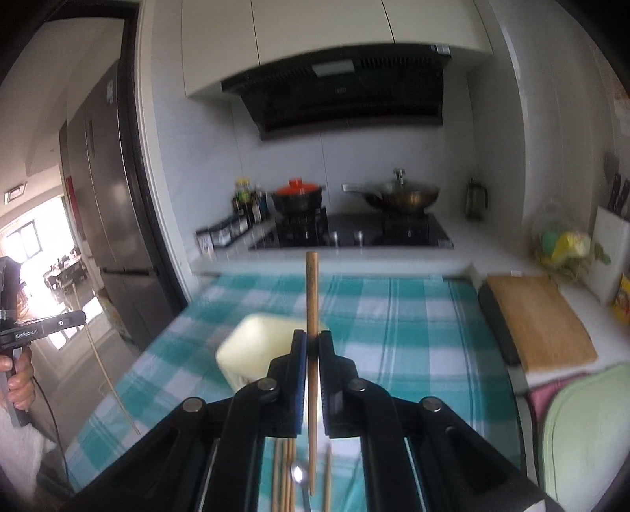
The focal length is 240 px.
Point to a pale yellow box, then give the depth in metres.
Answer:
[256, 347], 0.428 metres

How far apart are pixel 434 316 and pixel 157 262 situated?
104.6 cm

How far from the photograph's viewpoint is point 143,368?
482 mm

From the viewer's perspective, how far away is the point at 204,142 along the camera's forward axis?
95.3 centimetres

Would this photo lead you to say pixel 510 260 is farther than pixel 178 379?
Yes

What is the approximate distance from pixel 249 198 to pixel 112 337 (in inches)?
82.40

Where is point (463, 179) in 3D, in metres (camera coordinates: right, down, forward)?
(0.765, -0.465, 0.970)

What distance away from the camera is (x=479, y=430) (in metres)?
0.255

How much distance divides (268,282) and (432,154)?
97.0 centimetres

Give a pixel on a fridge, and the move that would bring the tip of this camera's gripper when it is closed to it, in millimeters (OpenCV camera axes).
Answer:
(110, 221), offset (-1031, -299, 783)

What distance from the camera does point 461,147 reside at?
0.901 metres

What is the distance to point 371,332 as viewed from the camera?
0.525 metres

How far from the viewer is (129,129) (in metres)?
0.613

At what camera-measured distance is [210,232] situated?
95.4 centimetres

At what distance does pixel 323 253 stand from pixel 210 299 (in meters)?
0.406

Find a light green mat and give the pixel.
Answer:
(583,433)

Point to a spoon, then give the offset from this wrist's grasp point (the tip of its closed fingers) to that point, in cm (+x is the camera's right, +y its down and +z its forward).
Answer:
(298, 475), offset (-1.8, 25.3, 12.5)

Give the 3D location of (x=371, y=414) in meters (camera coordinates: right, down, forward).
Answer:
(0.018, 0.042, 0.061)

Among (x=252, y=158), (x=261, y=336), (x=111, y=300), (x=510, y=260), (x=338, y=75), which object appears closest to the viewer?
(x=261, y=336)

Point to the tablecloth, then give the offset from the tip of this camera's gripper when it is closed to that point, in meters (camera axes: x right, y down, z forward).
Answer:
[394,327], offset (0.191, 0.091, 0.395)

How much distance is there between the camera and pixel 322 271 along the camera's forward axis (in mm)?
774

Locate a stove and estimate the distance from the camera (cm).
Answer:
(351,234), 91.8 cm

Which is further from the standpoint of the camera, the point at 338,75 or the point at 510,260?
the point at 338,75
